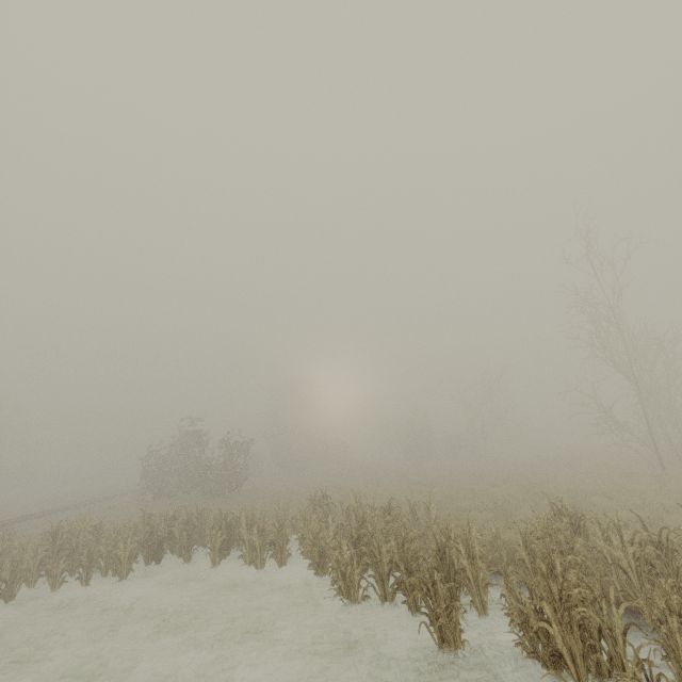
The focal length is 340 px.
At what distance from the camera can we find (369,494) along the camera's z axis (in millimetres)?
20906

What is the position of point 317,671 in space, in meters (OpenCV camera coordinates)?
(-0.49, 6.75, 6.95)

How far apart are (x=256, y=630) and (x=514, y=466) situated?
2730 centimetres

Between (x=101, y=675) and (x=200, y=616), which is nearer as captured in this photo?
(x=101, y=675)

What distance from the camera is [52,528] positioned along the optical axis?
43.8 ft

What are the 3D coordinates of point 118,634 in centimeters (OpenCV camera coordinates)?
(-586, 775, 900)

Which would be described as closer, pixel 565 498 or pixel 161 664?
pixel 161 664

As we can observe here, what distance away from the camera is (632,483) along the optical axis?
56.5 feet

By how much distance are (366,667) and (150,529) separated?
1088 centimetres

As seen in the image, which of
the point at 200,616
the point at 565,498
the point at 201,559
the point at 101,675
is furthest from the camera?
the point at 565,498

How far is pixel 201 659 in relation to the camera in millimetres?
7727

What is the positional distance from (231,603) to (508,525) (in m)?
9.66

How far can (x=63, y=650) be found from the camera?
8.48 metres

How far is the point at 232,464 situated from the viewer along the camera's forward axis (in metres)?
28.6

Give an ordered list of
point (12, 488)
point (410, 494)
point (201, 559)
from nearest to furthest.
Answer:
1. point (201, 559)
2. point (410, 494)
3. point (12, 488)

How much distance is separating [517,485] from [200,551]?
649 inches

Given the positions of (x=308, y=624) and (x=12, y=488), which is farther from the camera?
(x=12, y=488)

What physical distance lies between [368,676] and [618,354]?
80.3 feet

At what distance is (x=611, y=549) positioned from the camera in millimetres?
6844

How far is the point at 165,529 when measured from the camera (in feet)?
49.6

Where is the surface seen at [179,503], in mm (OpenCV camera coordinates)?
(-13367, 13455, 28234)
